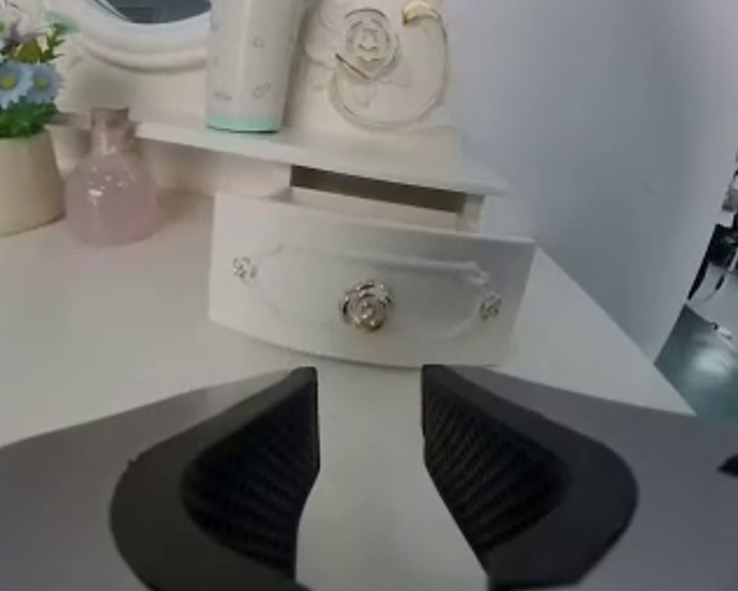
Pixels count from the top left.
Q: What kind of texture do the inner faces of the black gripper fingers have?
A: They have a ridged, grid-like texture.
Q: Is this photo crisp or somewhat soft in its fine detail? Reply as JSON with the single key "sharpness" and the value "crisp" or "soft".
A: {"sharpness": "soft"}
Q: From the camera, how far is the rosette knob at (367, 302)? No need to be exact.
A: From where the picture was taken, the rosette knob at (367, 302) is about 0.17 m away.
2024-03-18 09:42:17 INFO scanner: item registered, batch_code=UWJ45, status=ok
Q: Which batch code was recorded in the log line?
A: The batch code recorded was UWJ45.
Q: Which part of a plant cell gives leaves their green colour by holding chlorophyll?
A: Chloroplasts hold the chlorophyll that makes leaves green.
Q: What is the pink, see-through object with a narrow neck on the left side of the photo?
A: A pink glass bottle
